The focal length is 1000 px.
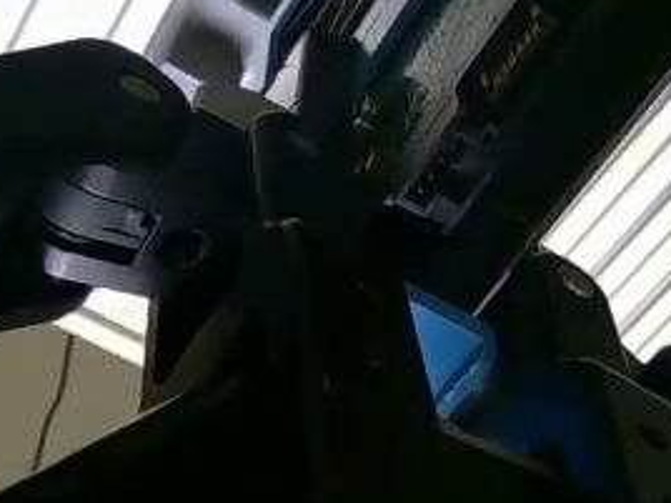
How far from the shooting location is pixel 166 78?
4.50 inches

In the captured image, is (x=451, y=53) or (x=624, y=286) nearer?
(x=451, y=53)

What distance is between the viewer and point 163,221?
0.359ft

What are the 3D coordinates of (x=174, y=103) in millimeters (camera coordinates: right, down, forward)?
(-18, -17, 112)

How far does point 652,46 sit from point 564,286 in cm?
3.2

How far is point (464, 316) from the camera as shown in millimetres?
125

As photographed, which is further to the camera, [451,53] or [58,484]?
[451,53]

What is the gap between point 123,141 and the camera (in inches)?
4.04

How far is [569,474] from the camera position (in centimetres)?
9.7

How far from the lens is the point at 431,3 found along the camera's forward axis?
0.14m

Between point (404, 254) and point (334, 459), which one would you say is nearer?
point (334, 459)

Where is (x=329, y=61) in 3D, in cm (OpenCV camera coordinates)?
(-0.1, -2.9, 14.8)

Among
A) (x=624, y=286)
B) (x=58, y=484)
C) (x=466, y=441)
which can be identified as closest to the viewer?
(x=58, y=484)

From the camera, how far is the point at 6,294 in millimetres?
103

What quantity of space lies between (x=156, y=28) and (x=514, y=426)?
422mm

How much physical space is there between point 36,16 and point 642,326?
1.240 ft

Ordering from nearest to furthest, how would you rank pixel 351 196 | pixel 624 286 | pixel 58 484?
pixel 58 484, pixel 351 196, pixel 624 286

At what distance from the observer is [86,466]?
76 millimetres

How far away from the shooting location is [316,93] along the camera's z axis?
0.458 feet

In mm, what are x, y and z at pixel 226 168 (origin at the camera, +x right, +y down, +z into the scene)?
(-12, -10, 115)

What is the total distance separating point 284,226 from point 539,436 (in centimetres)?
3.6

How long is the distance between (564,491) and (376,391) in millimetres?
23

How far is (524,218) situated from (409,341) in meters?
0.04
